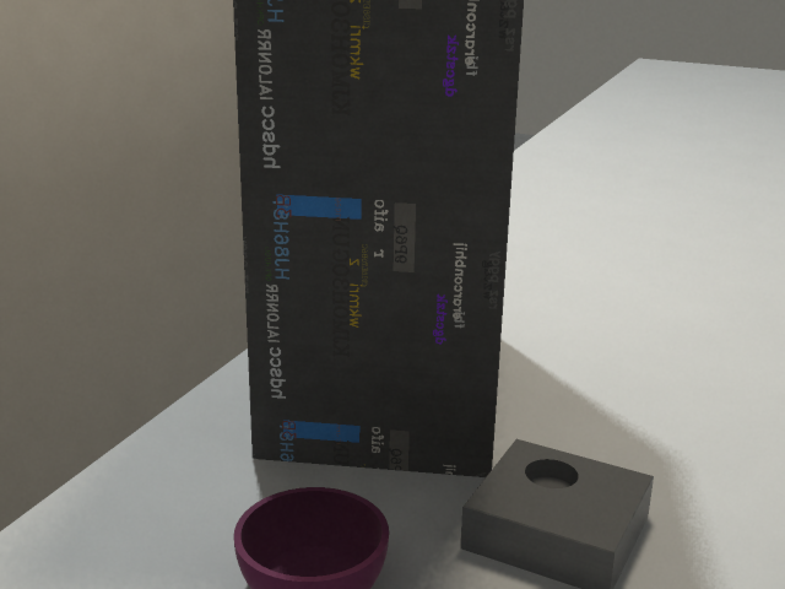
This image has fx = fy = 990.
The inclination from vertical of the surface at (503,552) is 0°.
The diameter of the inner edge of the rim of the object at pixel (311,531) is 5.4 cm.
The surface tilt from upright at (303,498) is 5°.
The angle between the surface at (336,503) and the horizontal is 84°.
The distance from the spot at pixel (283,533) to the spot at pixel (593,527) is 12.3 cm.
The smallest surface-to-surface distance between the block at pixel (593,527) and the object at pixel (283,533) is 3.4 cm.
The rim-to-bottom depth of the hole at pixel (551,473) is 0.9 cm.
